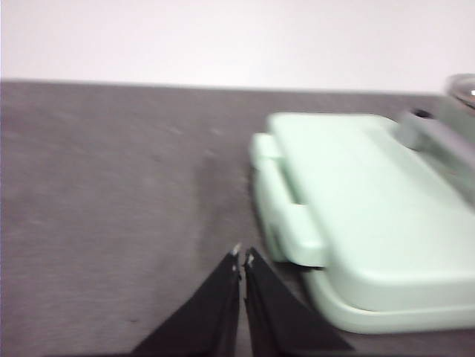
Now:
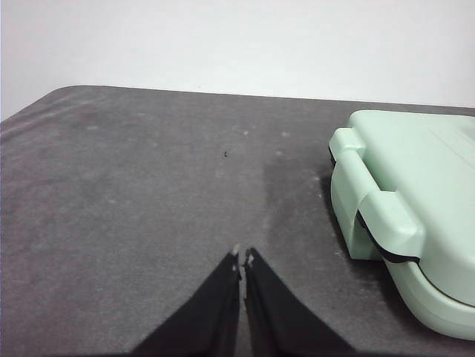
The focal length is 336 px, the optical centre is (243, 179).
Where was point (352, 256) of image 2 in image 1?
[273, 259]
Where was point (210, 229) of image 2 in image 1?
[142, 244]
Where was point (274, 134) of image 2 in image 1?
[204, 132]
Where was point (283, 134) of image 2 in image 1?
[212, 131]
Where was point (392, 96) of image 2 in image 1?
[316, 83]
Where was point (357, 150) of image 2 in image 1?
[274, 159]
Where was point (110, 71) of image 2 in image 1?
[22, 65]
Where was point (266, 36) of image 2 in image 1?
[191, 27]
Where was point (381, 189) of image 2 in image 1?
[295, 199]
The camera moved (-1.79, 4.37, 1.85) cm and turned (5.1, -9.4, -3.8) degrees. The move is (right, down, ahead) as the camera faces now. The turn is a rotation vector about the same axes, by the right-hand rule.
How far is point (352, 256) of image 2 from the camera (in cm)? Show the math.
Same point in image 1: (273, 259)
Lens distortion: small
With the camera's turn undone = (273, 259) rotated by (-5.1, 9.4, 3.8) degrees = (325, 298)
Disparity in y = 298 - 256 = 42 px
Pixels from centre = 298 - 179 = 119 px
Depth = (focal length * move down - pixels from centre * move ahead) / disparity = (336 * 4.37 - 119 * 1.85) / 42 = (1468.32 - 220.15) / 42 = 1248.17 / 42 = 29.7 cm
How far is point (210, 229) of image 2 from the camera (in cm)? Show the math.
Same point in image 1: (142, 244)
Lens distortion: small
With the camera's turn undone = (142, 244) rotated by (-5.1, 9.4, 3.8) degrees = (193, 268)
Disparity in y = 268 - 229 = 39 px
Pixels from centre = 268 - 179 = 89 px
Depth = (focal length * move down - pixels from centre * move ahead) / disparity = (336 * 4.37 - 89 * 1.85) / 39 = (1468.32 - 164.65) / 39 = 1303.67 / 39 = 33.4 cm
